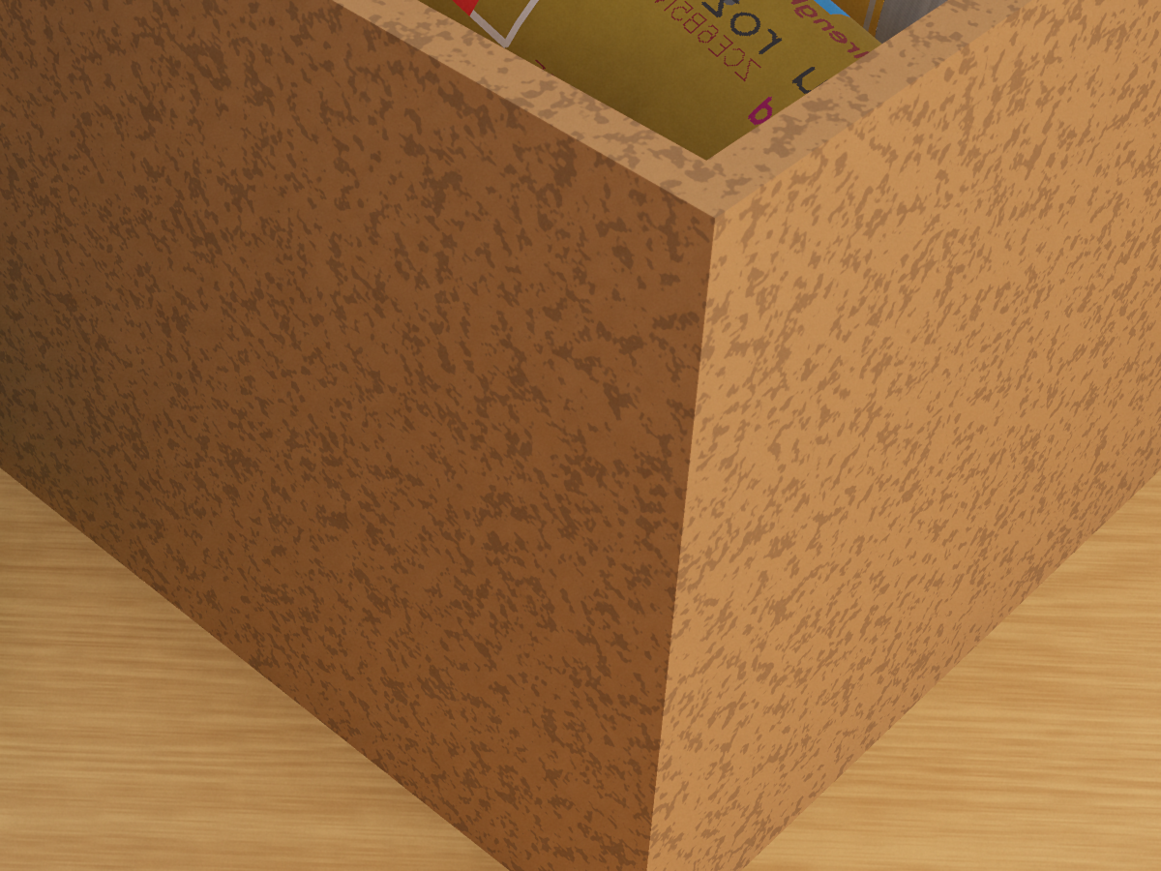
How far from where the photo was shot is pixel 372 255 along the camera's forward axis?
1.108ft

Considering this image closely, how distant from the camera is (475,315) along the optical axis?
1.072ft

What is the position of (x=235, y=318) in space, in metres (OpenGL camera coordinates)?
(-0.059, 0.020, -0.377)

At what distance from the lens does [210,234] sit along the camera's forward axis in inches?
14.50

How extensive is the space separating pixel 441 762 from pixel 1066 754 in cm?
12.5

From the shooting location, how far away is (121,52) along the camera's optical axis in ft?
1.176

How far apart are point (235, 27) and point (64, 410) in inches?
5.32

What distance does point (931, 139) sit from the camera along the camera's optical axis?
31.7 cm

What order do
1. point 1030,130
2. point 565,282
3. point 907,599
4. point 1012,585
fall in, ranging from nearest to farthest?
point 565,282, point 1030,130, point 907,599, point 1012,585

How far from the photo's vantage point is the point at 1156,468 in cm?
49.3

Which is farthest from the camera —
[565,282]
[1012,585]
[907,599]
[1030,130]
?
[1012,585]

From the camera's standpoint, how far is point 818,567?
0.366 metres

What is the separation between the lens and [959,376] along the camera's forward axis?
0.372 meters

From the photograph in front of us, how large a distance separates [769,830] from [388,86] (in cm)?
17.1

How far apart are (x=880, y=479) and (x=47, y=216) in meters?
0.159

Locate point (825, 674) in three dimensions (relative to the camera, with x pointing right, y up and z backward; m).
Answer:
(0.044, -0.042, -0.395)

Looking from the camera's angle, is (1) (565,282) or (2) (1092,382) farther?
(2) (1092,382)

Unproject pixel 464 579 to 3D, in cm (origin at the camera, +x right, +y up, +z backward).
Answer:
(-1.9, -2.4, -36.8)

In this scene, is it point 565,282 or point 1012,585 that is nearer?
point 565,282

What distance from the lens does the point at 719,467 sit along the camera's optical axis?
1.041ft

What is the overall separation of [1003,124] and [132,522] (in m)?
0.203

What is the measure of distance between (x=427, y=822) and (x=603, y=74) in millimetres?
144
